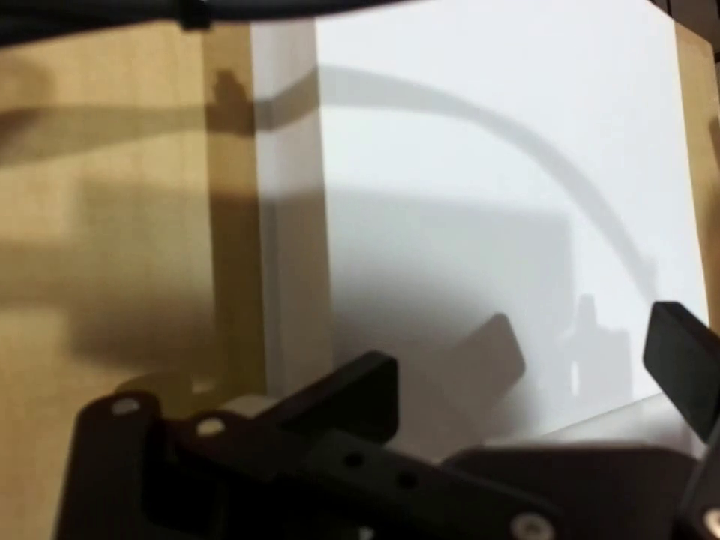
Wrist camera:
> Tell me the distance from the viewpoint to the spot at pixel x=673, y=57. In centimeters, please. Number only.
28.7
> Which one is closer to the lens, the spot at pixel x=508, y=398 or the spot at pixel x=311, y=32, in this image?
spot at pixel x=311, y=32
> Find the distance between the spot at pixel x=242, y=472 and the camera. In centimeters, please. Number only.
9.4
